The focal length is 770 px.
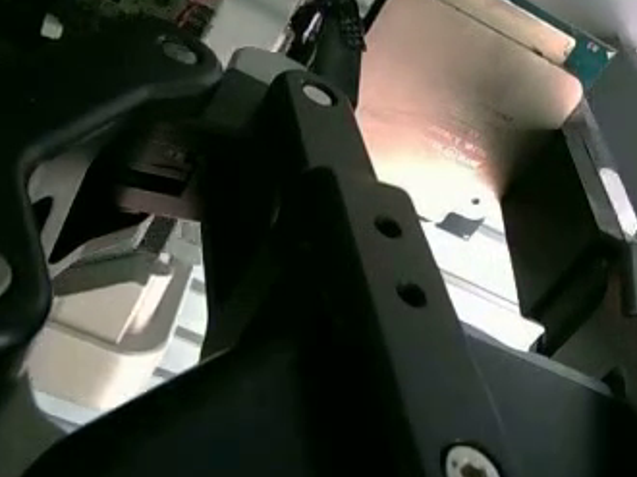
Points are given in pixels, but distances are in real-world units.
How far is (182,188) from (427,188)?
65 millimetres

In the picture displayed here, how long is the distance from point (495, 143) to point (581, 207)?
26 mm

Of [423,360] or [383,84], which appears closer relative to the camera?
[423,360]

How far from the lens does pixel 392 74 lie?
0.145 meters

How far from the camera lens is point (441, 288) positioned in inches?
3.36

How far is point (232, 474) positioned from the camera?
0.066m

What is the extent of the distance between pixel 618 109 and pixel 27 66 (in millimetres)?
272

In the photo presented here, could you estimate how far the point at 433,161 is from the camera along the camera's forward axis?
0.516 feet

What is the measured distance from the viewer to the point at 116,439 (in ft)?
0.213

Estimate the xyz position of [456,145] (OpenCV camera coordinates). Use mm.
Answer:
(28, -19, 154)

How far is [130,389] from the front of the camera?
0.866 ft

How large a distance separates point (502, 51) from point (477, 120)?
0.016m

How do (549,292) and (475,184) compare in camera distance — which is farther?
(475,184)

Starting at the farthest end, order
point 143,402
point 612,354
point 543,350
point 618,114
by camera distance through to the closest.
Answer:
point 618,114 > point 543,350 > point 612,354 > point 143,402

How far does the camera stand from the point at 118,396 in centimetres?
26.4

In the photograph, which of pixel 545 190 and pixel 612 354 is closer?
pixel 612 354

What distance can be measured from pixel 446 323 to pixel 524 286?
0.216 feet

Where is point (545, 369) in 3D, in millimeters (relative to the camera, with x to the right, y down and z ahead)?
(27, 16, 91)

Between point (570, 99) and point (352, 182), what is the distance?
71 mm

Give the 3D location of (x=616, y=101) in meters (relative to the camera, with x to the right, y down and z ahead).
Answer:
(0.128, -0.058, 0.315)

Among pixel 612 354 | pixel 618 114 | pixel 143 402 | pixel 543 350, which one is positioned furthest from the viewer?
pixel 618 114

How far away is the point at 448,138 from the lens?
0.153 meters

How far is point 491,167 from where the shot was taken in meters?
0.157
